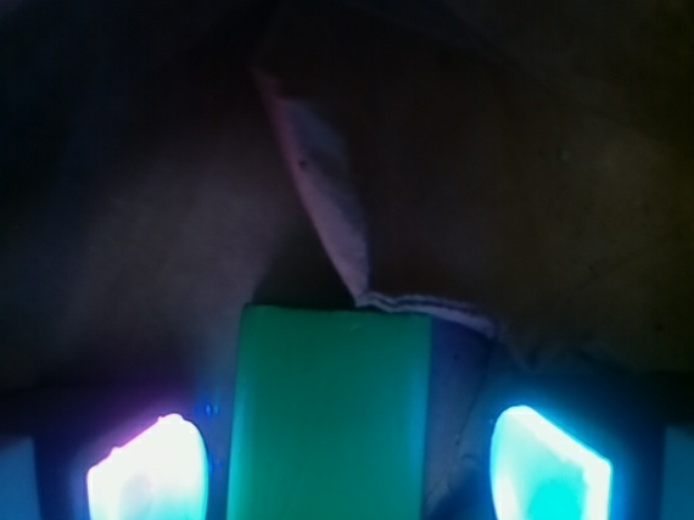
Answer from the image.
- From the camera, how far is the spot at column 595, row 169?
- around 9 centimeters
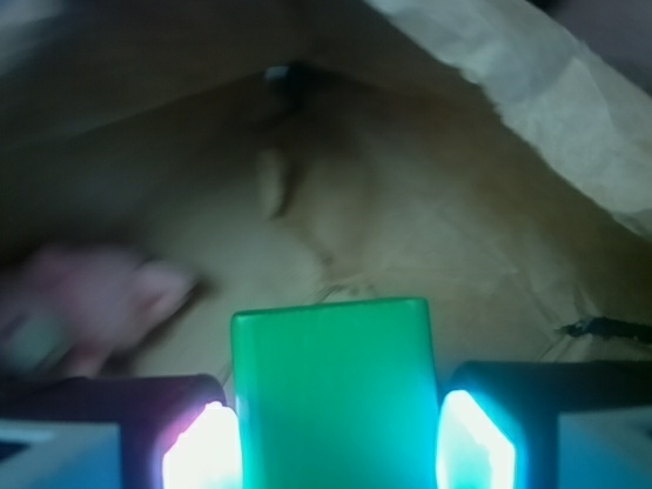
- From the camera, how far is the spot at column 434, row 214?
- around 18 centimeters
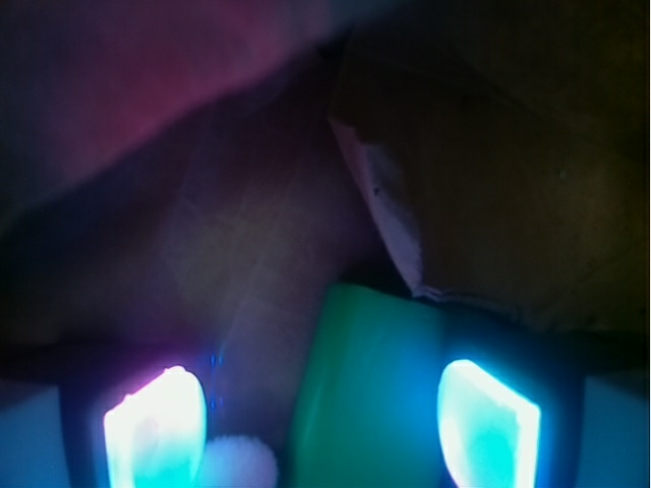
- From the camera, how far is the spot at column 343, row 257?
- around 9 centimeters
